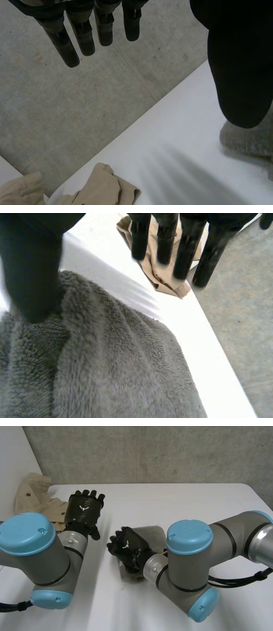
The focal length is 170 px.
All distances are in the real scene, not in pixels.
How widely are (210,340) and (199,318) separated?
0.087 meters

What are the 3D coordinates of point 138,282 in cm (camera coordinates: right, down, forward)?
(0.9, -7.2, 39.1)

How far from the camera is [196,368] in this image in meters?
0.364

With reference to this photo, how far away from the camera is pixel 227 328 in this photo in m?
0.649

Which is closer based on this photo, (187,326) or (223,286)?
(187,326)

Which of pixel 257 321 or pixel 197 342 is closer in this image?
pixel 197 342

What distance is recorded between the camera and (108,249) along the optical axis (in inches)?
14.57

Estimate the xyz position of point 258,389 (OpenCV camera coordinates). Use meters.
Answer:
(0.388, 0.236, 0.525)

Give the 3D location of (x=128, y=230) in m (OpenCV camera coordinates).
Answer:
(-0.019, -0.244, 0.490)

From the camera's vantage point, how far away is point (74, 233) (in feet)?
0.994

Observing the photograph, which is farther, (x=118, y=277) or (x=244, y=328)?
(x=244, y=328)

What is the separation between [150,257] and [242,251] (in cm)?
47.6

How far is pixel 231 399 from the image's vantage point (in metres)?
0.416

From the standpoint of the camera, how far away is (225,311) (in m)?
0.676

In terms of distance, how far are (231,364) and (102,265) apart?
1.852 feet

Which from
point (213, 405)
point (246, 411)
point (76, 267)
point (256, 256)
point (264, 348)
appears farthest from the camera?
point (256, 256)

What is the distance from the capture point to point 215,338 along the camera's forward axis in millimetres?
636

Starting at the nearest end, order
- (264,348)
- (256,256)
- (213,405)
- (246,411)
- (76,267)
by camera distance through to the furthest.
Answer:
(76,267), (213,405), (246,411), (264,348), (256,256)

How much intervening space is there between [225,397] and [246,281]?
47.4 centimetres

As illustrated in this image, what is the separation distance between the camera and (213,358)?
0.492 m

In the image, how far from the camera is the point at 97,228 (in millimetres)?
387

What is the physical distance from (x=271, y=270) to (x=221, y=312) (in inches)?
8.75

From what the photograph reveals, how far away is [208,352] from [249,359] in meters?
0.203
